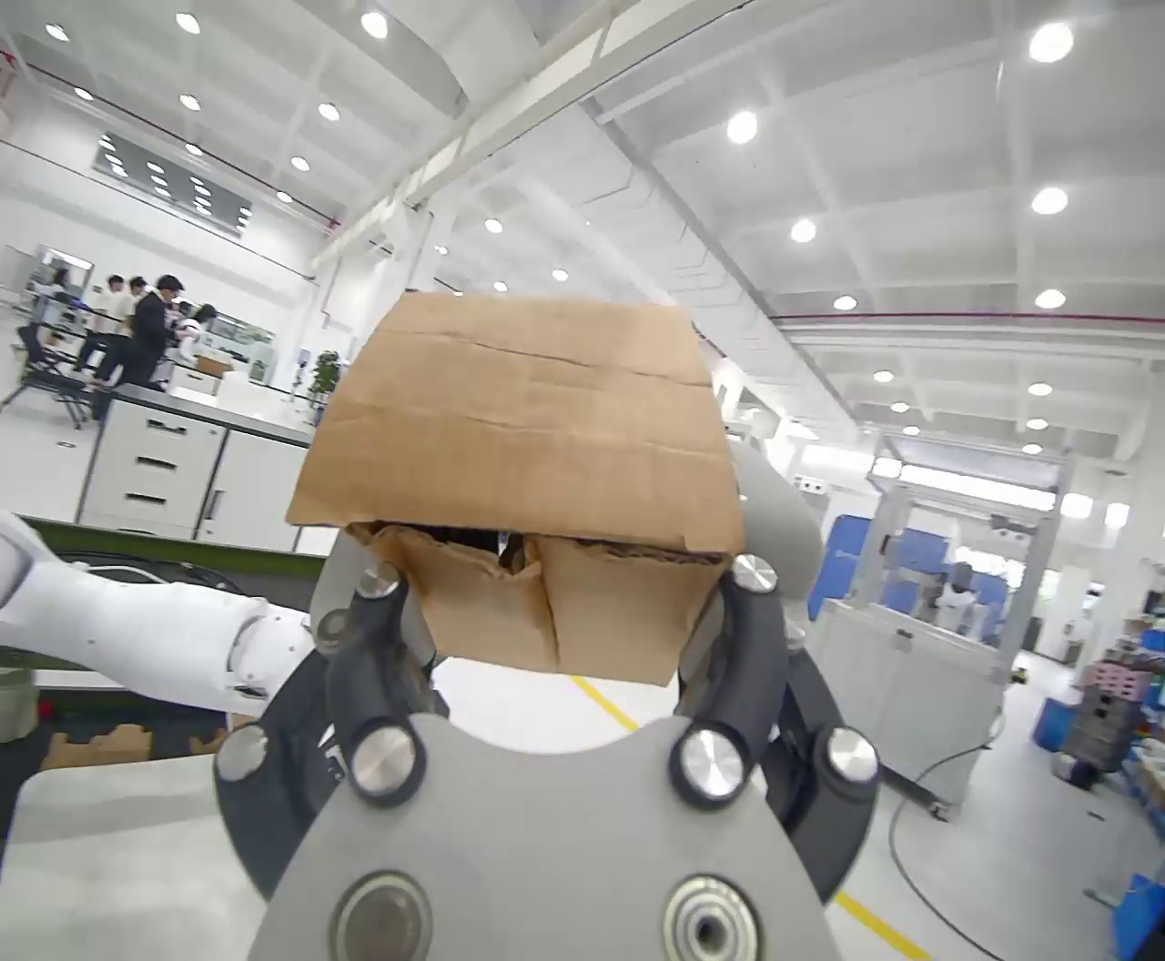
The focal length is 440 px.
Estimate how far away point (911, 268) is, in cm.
480.5
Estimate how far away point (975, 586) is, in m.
3.026
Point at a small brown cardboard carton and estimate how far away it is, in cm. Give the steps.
Location: (568, 425)
Endpoints: (307, 456), (738, 503)
Size in the image = sqrt((738 - 307)**2 + (503 - 456)**2) = 434 px
True size ~ 8.1 cm
Distance = focal length * true size / size in the image = 440 * 8.1 / 434 = 8.2 cm
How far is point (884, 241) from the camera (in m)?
4.643
